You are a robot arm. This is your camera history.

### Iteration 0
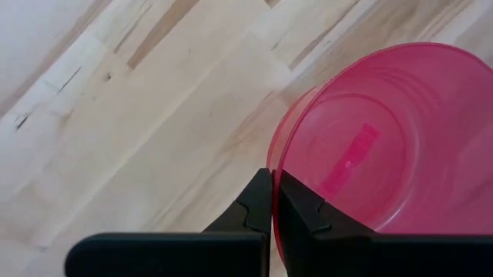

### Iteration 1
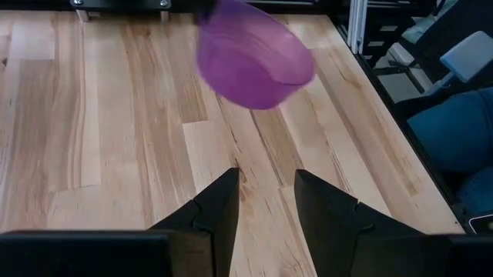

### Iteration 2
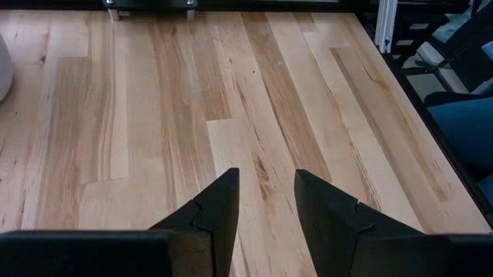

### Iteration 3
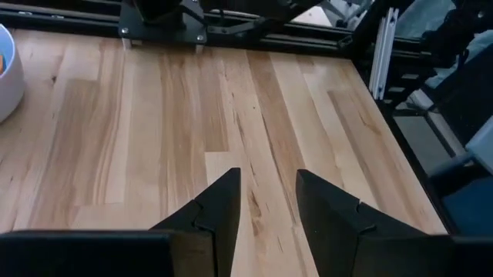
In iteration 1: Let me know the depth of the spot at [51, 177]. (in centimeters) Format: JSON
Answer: {"answer_cm": 23.9}
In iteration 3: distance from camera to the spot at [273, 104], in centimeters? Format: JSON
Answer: {"answer_cm": 38.9}
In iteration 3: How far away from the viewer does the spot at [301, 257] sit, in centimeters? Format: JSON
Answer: {"answer_cm": 27.2}
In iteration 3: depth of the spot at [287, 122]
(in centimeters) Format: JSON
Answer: {"answer_cm": 37.4}
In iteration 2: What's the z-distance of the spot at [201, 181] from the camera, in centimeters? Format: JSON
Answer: {"answer_cm": 26.7}
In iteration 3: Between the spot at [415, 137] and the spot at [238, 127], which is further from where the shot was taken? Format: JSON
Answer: {"answer": "spot at [415, 137]"}
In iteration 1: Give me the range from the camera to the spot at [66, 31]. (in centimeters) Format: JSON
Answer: {"answer_cm": 33.0}
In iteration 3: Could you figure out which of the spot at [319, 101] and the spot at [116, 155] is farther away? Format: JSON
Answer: {"answer": "spot at [319, 101]"}
